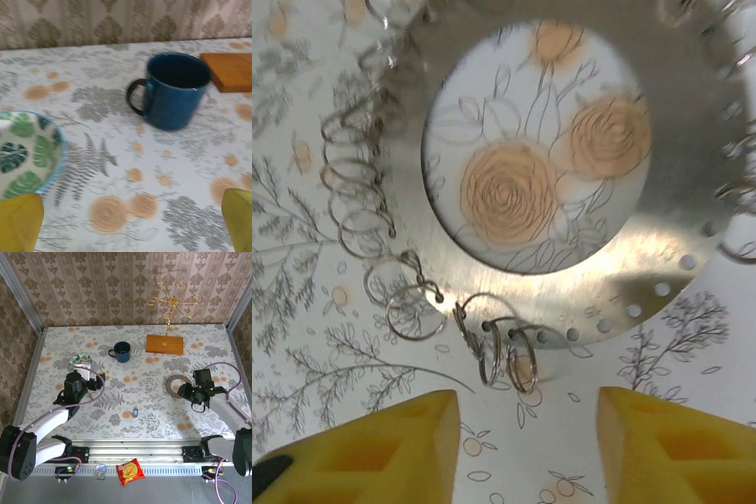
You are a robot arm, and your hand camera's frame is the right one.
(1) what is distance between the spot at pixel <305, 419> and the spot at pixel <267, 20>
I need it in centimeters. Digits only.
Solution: 19.5
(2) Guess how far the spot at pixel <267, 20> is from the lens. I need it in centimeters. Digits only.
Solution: 19.6
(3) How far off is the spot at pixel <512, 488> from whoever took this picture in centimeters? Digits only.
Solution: 16.0
